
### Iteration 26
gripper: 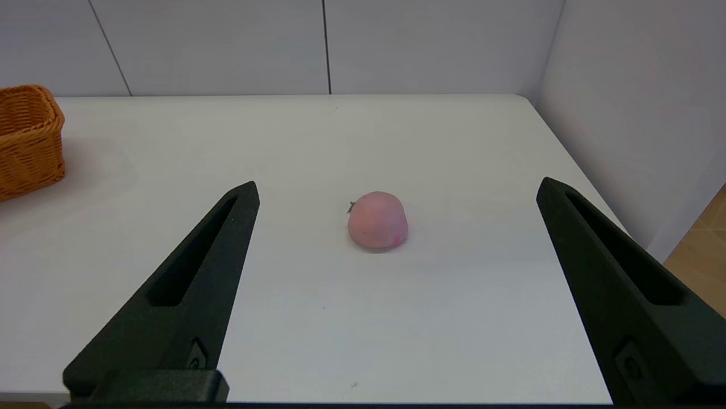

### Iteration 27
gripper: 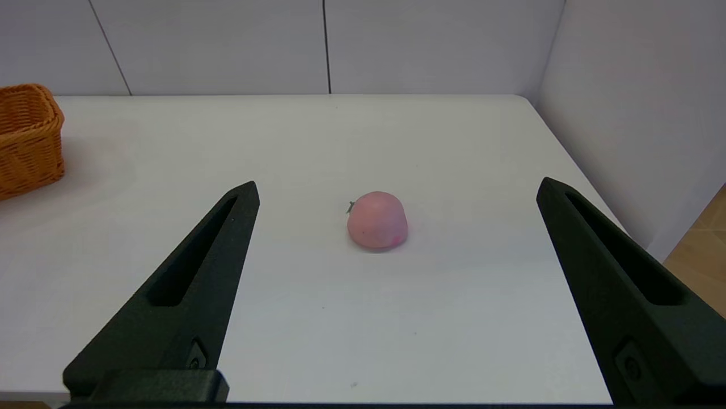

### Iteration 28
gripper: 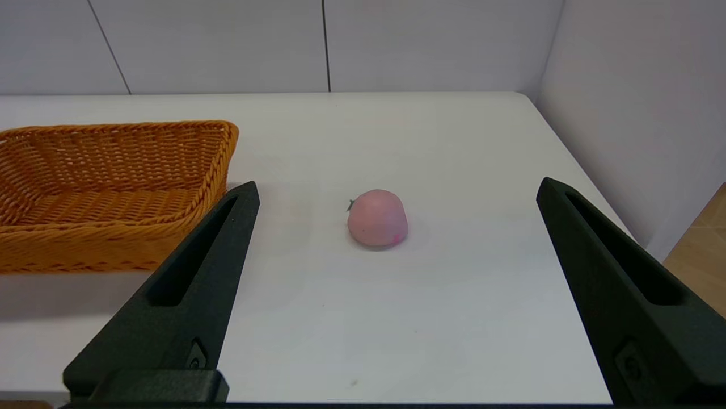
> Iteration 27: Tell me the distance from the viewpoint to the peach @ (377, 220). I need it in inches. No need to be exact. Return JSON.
{"value_in": 14}
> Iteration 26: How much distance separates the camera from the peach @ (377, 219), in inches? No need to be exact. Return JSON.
{"value_in": 14}
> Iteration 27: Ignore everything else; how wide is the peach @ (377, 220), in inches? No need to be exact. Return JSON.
{"value_in": 2}
